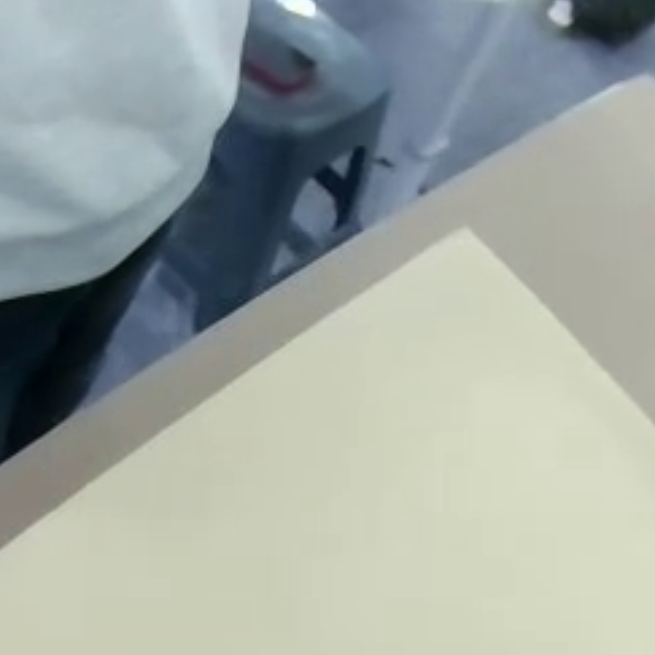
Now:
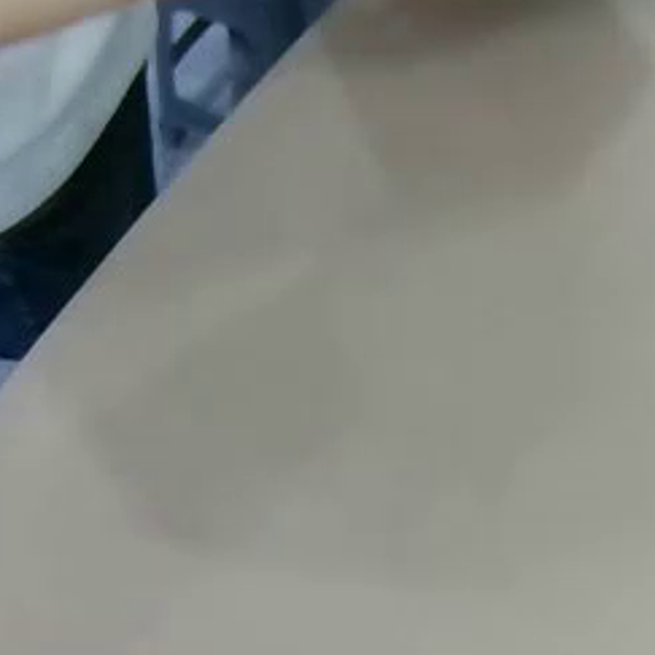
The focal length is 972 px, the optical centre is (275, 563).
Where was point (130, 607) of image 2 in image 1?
out of view
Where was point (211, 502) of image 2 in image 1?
out of view
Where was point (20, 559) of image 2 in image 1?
out of view
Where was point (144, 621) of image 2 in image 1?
out of view
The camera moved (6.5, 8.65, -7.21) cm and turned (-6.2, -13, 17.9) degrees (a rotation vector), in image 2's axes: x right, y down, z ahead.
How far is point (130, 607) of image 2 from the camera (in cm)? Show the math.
Match in image 1: out of view, so can't triangulate
Depth by eye ~ 50.2 cm
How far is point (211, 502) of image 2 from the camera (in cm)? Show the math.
Match in image 1: out of view, so can't triangulate
Depth by eye ~ 50.9 cm
